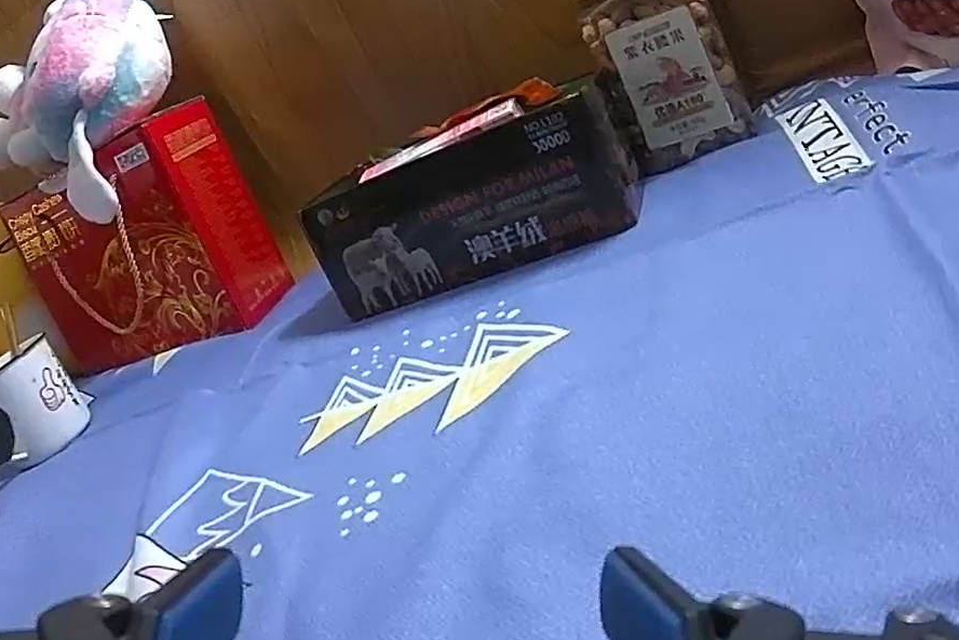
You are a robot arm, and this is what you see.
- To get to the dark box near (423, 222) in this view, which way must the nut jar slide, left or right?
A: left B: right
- A
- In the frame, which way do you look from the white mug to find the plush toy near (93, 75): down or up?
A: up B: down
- A
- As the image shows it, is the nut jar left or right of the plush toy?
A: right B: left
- A
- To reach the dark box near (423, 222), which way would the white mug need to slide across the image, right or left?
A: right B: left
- A
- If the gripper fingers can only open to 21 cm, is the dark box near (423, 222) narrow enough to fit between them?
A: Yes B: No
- A
